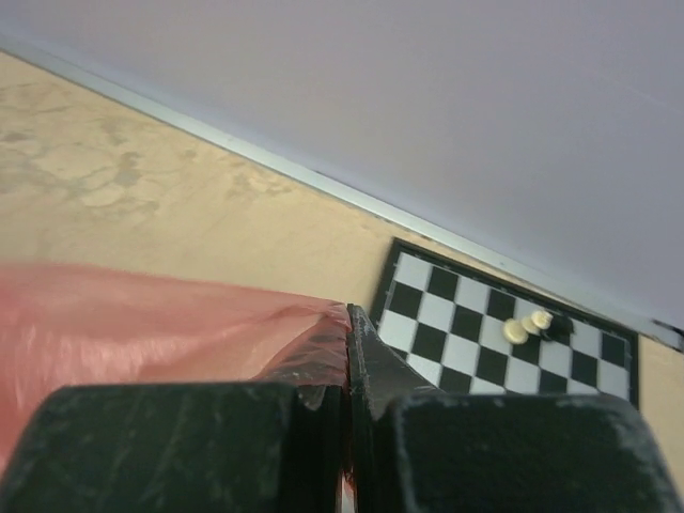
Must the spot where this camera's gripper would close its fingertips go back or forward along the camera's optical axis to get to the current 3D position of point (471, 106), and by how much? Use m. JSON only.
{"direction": "forward", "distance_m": 0.231}

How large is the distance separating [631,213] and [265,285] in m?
0.38

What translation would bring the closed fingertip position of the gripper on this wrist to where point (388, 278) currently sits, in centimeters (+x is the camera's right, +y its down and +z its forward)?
(4.3, -0.1, 30.9)

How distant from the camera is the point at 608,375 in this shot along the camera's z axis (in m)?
0.47

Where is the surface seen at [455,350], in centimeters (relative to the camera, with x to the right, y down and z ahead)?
(11.0, 9.1, 43.9)

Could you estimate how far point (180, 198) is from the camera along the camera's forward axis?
0.47 meters

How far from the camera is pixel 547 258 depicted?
520 millimetres

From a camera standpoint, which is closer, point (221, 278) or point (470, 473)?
point (470, 473)

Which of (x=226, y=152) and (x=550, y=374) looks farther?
(x=226, y=152)

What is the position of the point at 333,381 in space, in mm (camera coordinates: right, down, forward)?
(-3, 23, 82)

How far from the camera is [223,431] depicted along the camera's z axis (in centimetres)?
3.1

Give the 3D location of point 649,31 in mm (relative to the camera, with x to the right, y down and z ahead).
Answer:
(204, -158, 284)

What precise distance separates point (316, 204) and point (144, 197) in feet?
0.63

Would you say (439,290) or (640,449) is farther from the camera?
(439,290)

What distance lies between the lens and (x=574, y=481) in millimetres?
29

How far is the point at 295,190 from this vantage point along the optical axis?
0.50m

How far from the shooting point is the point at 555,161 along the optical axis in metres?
0.40

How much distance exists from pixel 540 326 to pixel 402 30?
0.30m

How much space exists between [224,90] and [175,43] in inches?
2.59

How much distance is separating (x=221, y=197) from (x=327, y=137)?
5.46 inches

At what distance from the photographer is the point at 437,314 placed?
1.481ft

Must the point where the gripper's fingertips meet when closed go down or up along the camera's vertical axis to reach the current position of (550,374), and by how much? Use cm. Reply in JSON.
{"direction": "down", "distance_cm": 10.2}

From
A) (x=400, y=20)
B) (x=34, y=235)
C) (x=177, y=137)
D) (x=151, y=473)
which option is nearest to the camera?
(x=151, y=473)

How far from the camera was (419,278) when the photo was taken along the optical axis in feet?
1.52

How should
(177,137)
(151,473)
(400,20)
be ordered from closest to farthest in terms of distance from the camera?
(151,473) < (400,20) < (177,137)

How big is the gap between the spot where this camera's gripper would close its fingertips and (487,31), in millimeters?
282
